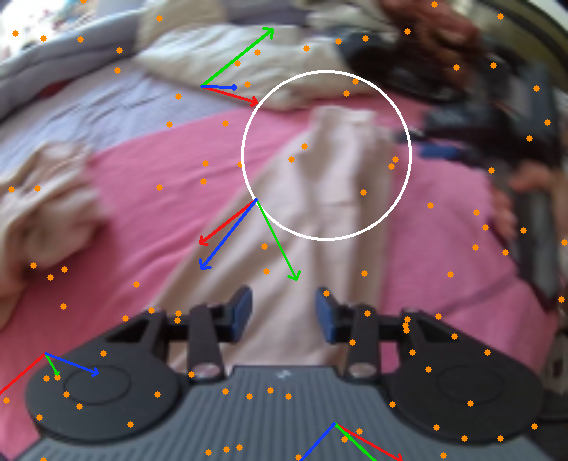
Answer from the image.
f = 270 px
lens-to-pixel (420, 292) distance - 21.3 centimetres
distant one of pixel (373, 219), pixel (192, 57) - pixel (192, 57)
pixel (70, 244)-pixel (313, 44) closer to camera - pixel (70, 244)
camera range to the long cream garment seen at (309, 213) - 24.4 centimetres
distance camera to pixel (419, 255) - 23.9 centimetres
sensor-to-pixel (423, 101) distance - 50.0 centimetres
